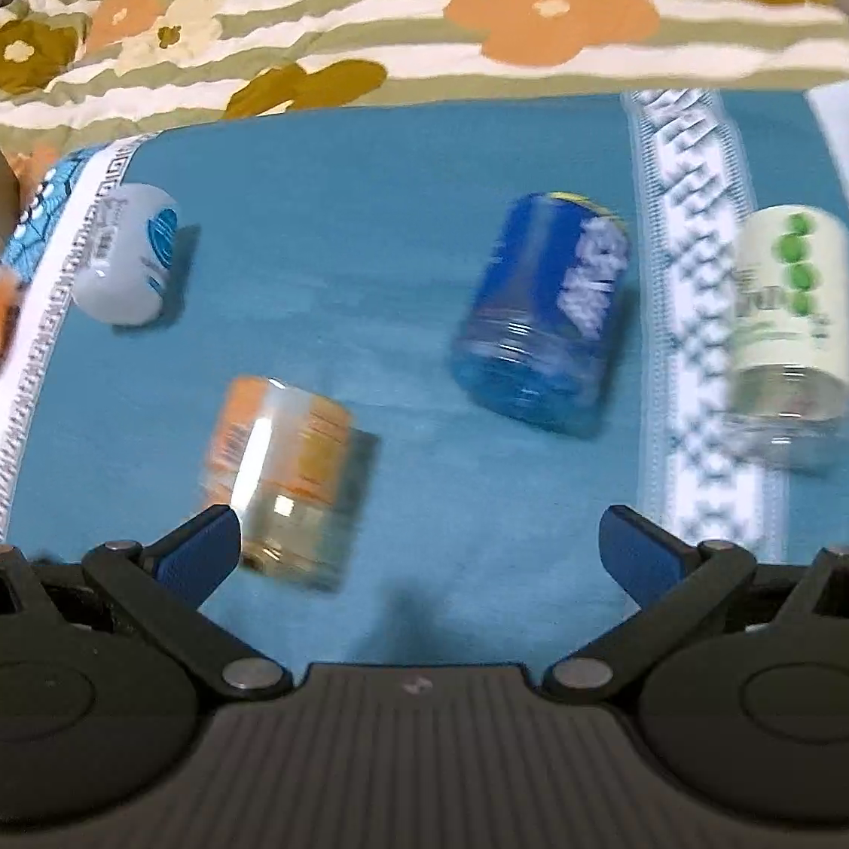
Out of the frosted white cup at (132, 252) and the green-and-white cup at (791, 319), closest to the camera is the green-and-white cup.
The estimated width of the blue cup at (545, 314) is 6.0 cm.
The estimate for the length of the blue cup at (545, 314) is 10.4 cm.
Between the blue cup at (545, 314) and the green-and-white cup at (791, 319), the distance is 10.4 cm.
